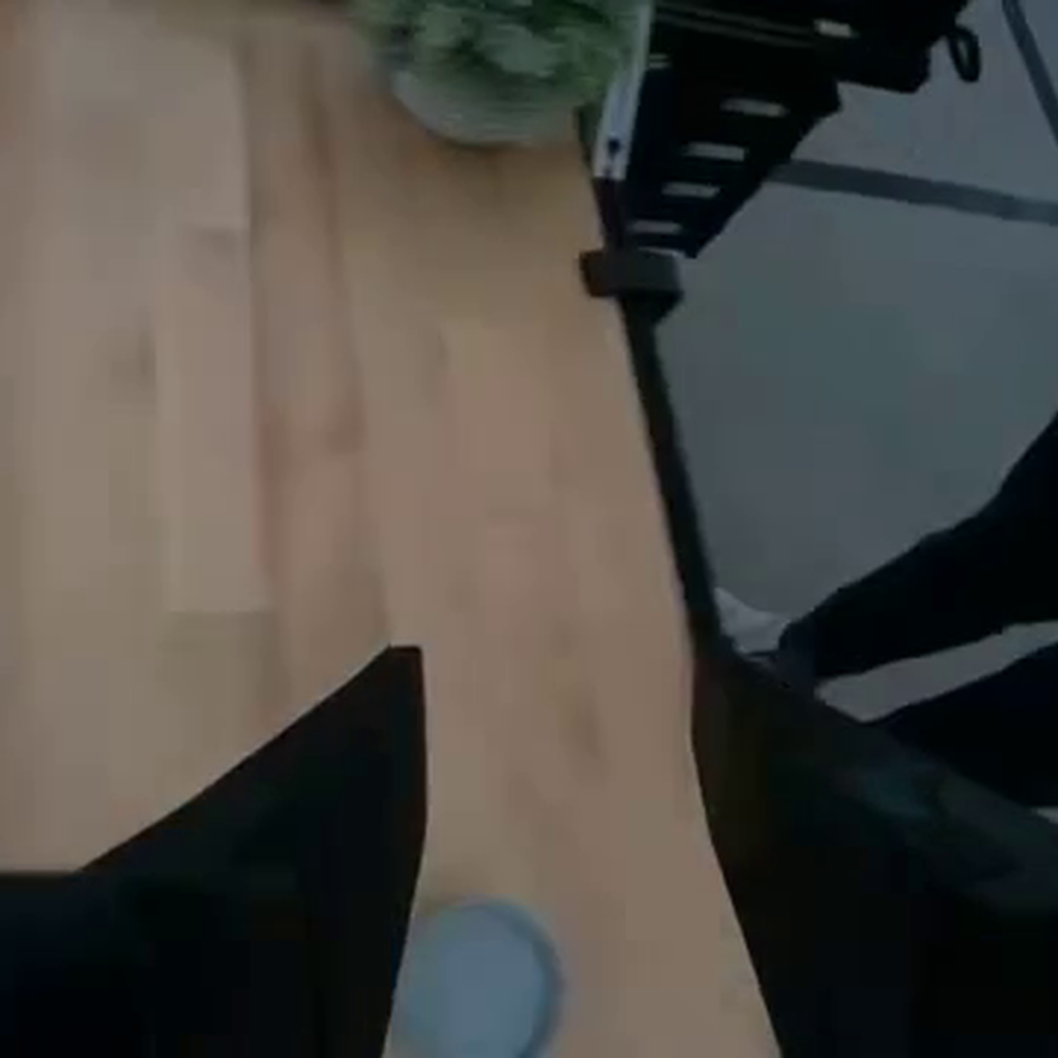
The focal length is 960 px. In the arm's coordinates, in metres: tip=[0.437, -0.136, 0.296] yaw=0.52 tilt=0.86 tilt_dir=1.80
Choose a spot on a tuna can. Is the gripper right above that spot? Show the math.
Tuna can: at (480, 971)
Spot straight below the gripper: (274, 921)
Gap right in the picture ≈ 0.076 m
Gap up in the picture ≈ -0.018 m
Picture right, in the arm's axes = (cos(yaw), sin(yaw)) = (cos(0.52), sin(0.52)) = (0.868, 0.497)
Picture up, in the arm's axes = (-sin(yaw), cos(yaw)) = (-0.497, 0.868)
Move = gap right × picture right + gap up × picture up = 0.076 × (0.868, 0.497) + (-0.018) × (-0.497, 0.868) = (0.075, 0.022) m
New position = tip + move = (0.437, -0.136) + (0.075, 0.022) = (0.512, -0.114) m
Distance to move = √(0.075² + 0.022²) = 0.078 m
Lined up (within 0.02 m)? 0.078 ≥ 0.02, so no
